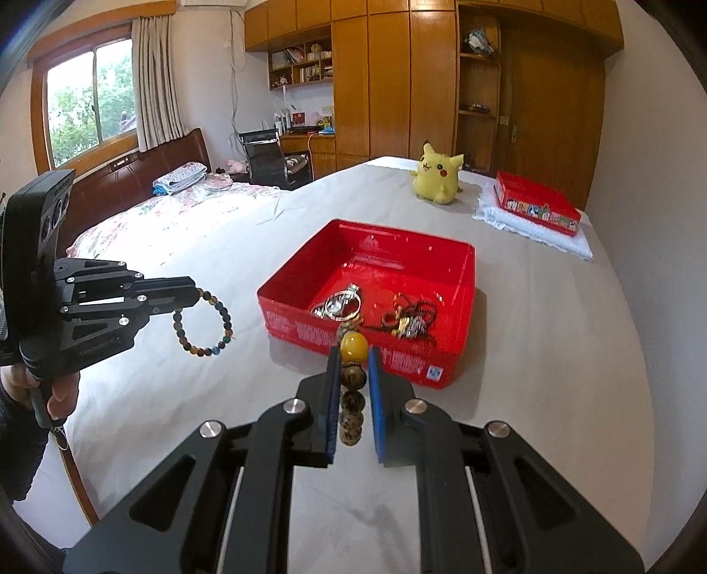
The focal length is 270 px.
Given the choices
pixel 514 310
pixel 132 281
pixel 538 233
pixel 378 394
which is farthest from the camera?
pixel 538 233

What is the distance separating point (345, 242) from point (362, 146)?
6.820ft

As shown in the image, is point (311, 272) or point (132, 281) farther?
point (311, 272)

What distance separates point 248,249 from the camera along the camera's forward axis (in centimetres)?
52.7

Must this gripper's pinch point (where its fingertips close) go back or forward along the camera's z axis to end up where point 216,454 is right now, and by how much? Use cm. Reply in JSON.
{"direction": "back", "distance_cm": 7.5}

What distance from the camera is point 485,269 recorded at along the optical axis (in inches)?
17.97

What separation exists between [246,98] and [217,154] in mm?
801

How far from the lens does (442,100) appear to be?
1.600 meters

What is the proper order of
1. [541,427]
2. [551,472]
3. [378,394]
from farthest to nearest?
[541,427] > [378,394] > [551,472]

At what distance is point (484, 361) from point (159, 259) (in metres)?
1.511

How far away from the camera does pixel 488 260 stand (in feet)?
1.577

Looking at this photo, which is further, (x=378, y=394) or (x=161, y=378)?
(x=161, y=378)

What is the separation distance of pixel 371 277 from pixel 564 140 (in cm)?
258.8

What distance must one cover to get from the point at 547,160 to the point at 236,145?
3249 mm

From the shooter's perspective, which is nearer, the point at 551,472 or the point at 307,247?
the point at 551,472

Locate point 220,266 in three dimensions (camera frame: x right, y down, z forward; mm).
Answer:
(-261, -45, 480)

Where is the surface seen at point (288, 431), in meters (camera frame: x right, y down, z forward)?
(-0.019, 0.041, 0.068)

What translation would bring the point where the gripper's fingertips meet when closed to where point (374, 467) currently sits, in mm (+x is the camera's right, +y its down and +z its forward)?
(18, 131, 86)

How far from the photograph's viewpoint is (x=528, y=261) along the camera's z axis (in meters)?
0.482

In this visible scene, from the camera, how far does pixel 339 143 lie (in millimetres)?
2272

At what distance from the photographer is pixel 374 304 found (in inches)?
15.49

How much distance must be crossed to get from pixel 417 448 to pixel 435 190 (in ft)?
2.318

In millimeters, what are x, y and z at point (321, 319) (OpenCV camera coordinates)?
(-34, 31, 282)

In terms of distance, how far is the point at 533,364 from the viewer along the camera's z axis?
0.292 meters

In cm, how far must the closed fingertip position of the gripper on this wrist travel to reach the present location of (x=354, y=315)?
23.5

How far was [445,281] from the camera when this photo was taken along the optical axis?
430 mm

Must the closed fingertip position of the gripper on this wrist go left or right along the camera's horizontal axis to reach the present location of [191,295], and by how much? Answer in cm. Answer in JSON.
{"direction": "left", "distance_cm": 12.5}
